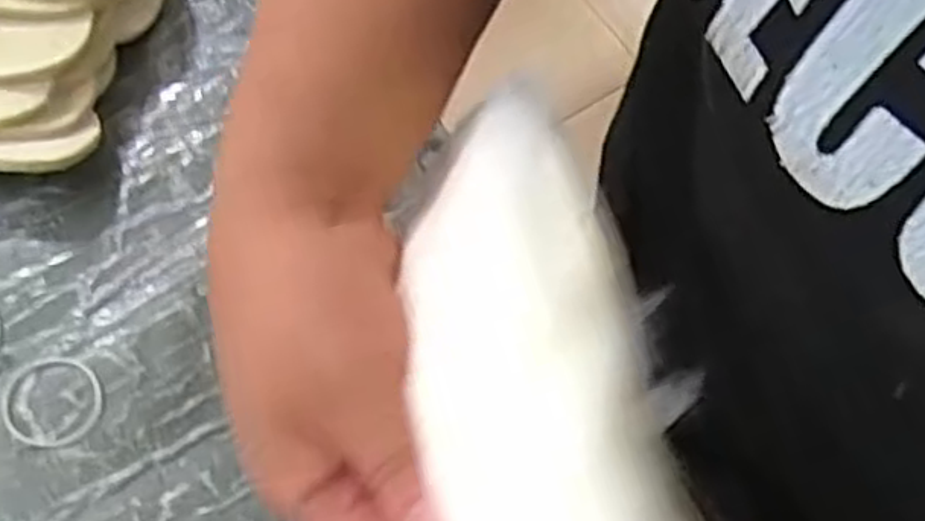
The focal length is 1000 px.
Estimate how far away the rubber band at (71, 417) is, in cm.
43.6
